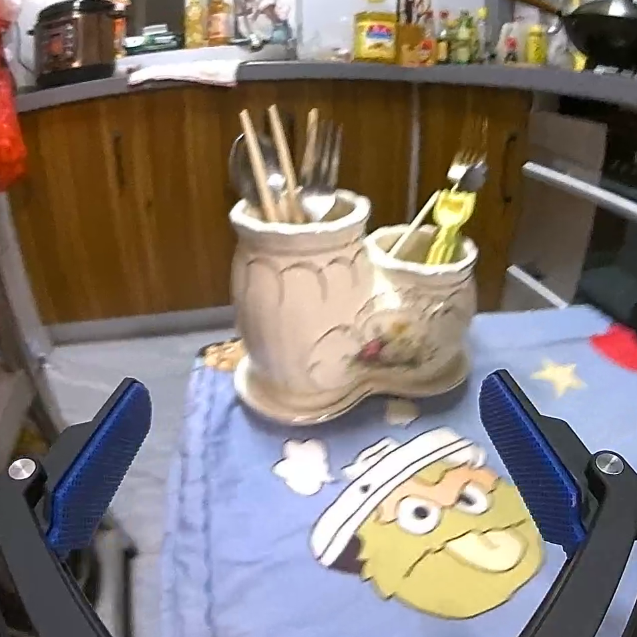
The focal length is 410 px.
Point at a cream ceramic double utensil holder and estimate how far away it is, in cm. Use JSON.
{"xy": [340, 322], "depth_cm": 24.0}
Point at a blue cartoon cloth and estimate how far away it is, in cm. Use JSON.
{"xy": [370, 551], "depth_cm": 19.0}
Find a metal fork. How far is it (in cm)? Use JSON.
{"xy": [322, 177], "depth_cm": 26.9}
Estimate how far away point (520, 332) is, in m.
0.376
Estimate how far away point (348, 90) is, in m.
1.063
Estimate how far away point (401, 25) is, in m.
1.347
